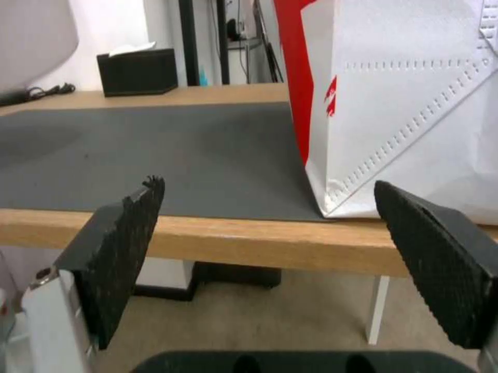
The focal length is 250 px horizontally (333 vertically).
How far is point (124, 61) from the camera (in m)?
0.745
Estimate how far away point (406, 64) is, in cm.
19.5
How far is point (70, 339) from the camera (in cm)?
6.2
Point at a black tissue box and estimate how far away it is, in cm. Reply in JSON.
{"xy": [148, 71], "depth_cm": 75.0}
